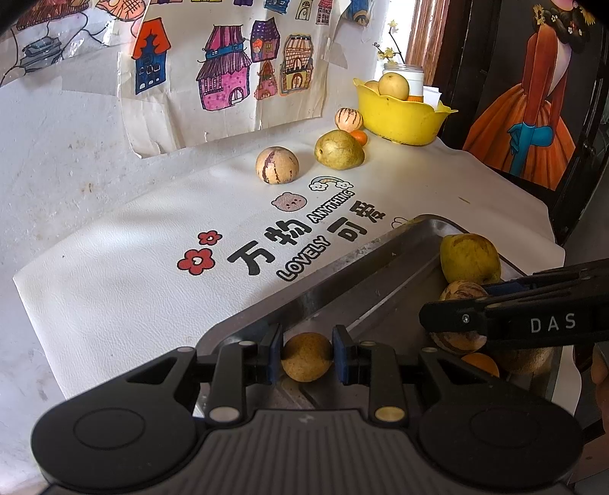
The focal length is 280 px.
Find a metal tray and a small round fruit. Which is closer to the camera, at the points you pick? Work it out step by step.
Metal tray: pixel (373, 291), depth ~ 21.7 cm
Small round fruit: pixel (276, 164), depth ~ 30.1 cm
Depths: 21.7 < 30.1
Closer: metal tray
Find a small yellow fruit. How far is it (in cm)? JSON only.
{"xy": [394, 85], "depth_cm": 39.1}
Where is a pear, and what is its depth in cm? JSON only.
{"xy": [339, 150], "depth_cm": 34.0}
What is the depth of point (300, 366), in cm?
13.1
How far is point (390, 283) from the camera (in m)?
0.23
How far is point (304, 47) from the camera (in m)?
0.35
